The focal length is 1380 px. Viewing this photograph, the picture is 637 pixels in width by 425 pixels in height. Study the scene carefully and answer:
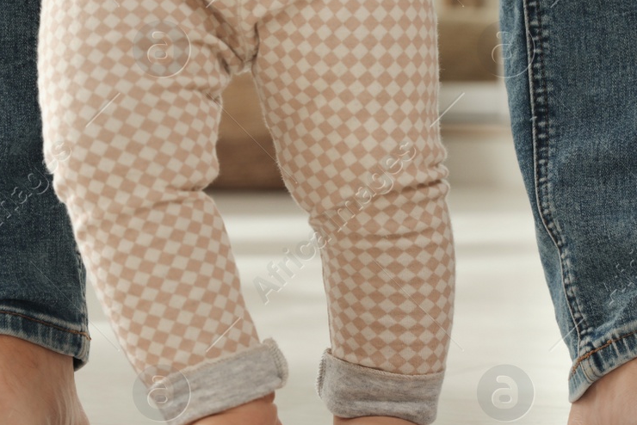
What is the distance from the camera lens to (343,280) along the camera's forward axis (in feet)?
2.56

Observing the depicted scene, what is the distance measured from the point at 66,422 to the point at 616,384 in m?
0.32

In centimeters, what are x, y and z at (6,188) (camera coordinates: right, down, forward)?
(-19, -1, 83)

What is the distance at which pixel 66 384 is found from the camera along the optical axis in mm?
827

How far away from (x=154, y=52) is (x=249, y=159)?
2.26 m

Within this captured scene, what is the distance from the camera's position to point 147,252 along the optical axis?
0.70 m

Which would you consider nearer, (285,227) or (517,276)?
(517,276)

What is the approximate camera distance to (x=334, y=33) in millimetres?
748

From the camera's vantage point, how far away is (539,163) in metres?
0.85

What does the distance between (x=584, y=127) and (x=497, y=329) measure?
51 cm

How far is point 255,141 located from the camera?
9.65 ft

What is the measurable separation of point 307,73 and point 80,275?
0.70 ft

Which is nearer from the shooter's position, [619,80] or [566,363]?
[619,80]

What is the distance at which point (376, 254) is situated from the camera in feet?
2.51

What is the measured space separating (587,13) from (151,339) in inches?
12.9

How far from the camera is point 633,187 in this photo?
0.82m

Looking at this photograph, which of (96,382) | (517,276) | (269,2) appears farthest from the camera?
(517,276)

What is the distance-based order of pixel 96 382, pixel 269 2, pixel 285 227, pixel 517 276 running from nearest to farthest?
pixel 269 2 → pixel 96 382 → pixel 517 276 → pixel 285 227

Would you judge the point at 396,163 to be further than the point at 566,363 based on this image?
No

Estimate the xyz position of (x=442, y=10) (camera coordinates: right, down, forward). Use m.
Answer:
(0.31, -0.51, 3.53)

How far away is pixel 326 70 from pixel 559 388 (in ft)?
1.33

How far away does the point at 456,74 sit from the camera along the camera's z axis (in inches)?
137

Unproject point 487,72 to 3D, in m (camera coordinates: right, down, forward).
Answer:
(0.42, -0.35, 3.45)
